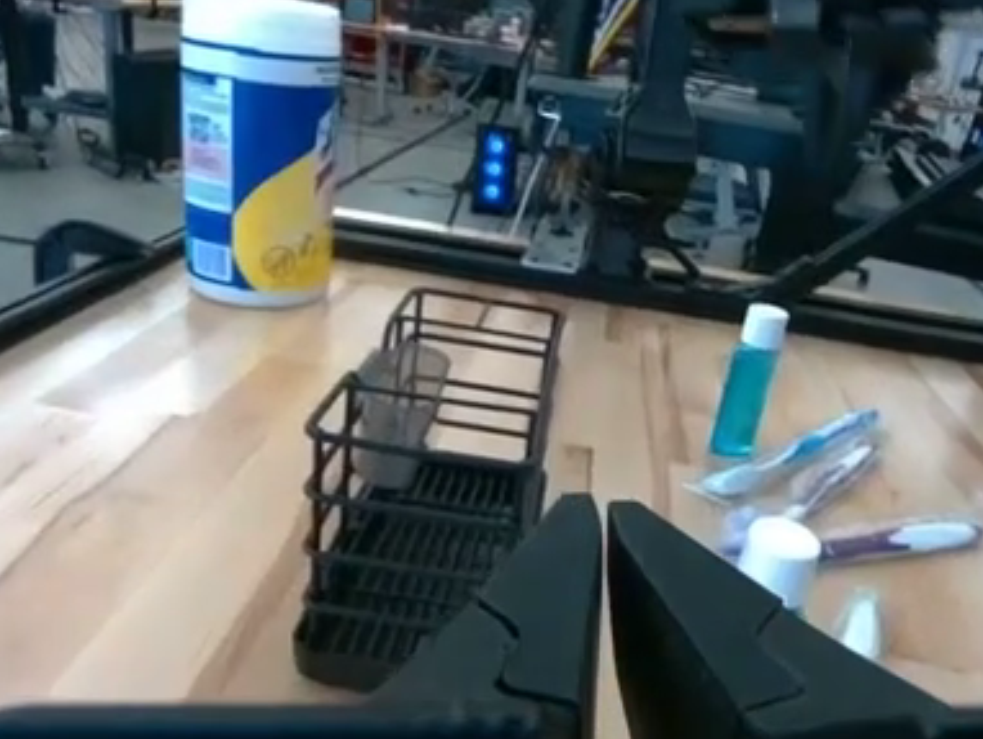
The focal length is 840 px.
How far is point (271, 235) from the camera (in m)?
0.640
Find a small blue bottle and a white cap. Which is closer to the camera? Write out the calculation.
Small blue bottle: pixel (752, 369), depth ≈ 50.2 cm
White cap: pixel (786, 547), depth ≈ 26.6 cm
Compare the depths: 26.6 < 50.2
Closer: white cap
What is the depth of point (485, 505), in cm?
42.3
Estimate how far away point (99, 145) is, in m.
4.186
